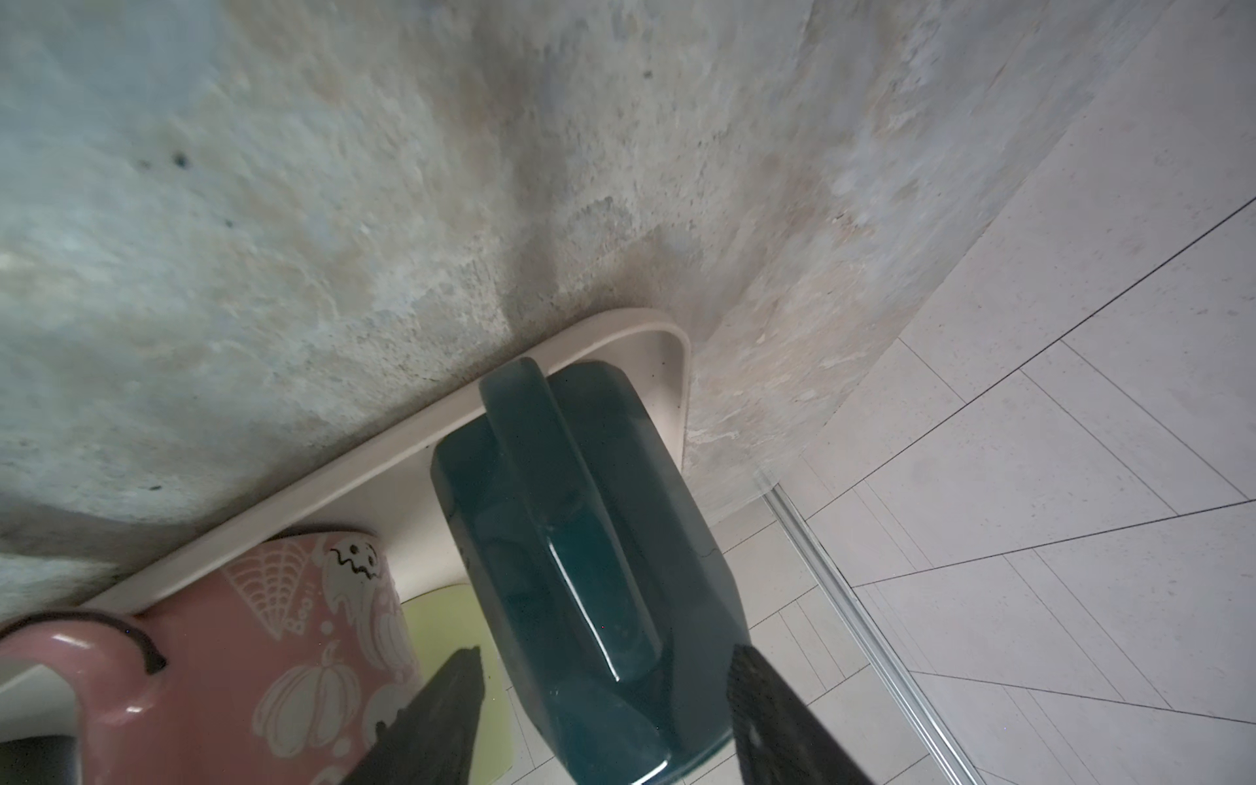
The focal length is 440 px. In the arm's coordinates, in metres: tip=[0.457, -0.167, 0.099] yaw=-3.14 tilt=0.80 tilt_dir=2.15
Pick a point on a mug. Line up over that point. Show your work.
Mug: at (259, 677)
Going straight down, the gripper lands at: (563, 587)
Error right in the image ~ -0.086 m
Error up in the image ~ -0.036 m
Image right, in the arm's axes = (cos(yaw), sin(yaw)) = (cos(-3.14), sin(-3.14)) = (-1.000, -0.002)
Image up, in the arm's axes = (-sin(yaw), cos(yaw)) = (0.002, -1.000)
Move = error right * image right + error up * image up = -0.086 * (-1.000, -0.002) + (-0.036) * (0.002, -1.000) = (0.086, 0.036) m
New position = tip + move = (0.457, -0.167) + (0.086, 0.036) = (0.543, -0.131) m
Length of the move = sqrt(0.086**2 + 0.036**2) = 0.093 m
Already lined up (within 0.02 m)? 0.093 >= 0.02, so no
